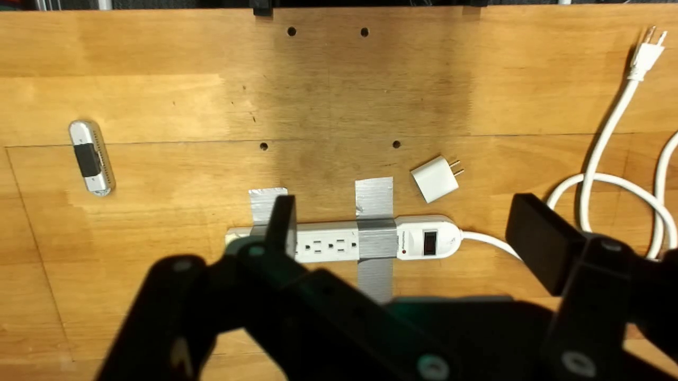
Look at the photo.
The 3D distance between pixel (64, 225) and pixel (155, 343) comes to 0.533m.
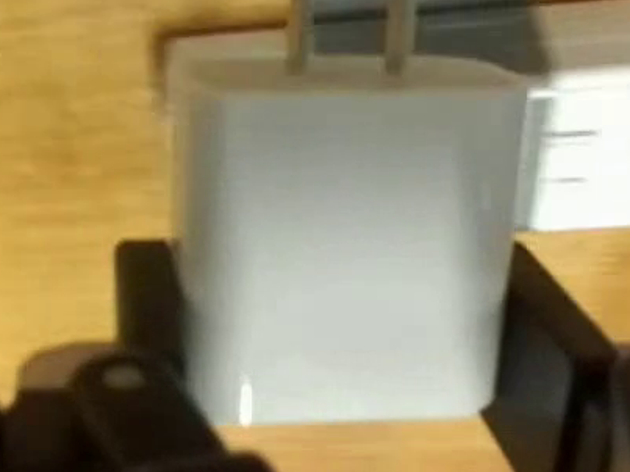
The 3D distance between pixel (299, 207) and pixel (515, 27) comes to 0.126m.
